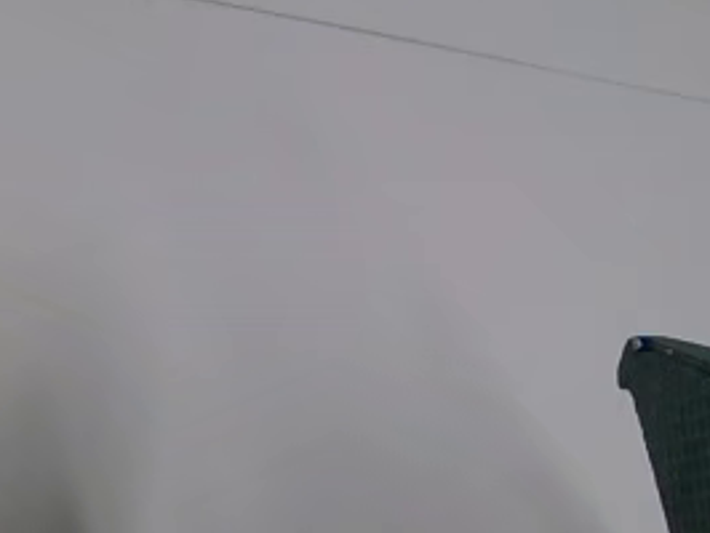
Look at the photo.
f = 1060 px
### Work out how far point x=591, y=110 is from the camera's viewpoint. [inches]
Point x=591, y=110 sits 13.2 in from the camera.

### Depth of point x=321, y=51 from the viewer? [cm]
Seen from the camera, point x=321, y=51 lies at a depth of 30.5 cm.

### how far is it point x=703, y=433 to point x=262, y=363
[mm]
The estimated distance from point x=262, y=363 to point x=703, y=433 is 98 mm.

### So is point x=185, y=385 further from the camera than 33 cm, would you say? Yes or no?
No.

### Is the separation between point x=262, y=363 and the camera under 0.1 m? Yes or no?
No.

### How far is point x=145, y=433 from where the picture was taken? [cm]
Along the camera's viewing axis, point x=145, y=433 is 16.1 cm out.

